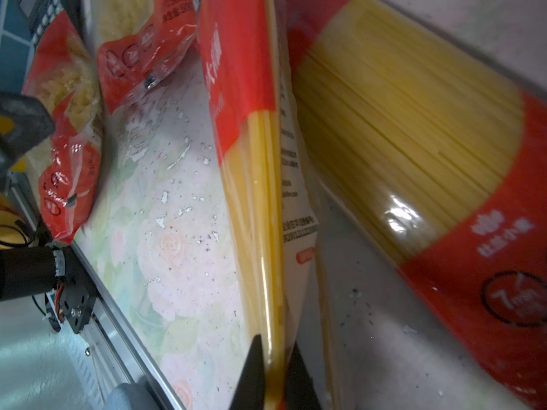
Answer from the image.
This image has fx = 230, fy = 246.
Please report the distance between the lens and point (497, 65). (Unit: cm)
12 centimetres.
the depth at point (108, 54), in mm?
224 millimetres.
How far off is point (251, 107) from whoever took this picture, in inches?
3 inches.
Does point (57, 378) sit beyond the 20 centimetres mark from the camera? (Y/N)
Y.
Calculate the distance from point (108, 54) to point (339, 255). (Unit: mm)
269 millimetres.
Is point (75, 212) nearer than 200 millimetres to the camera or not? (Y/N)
N.
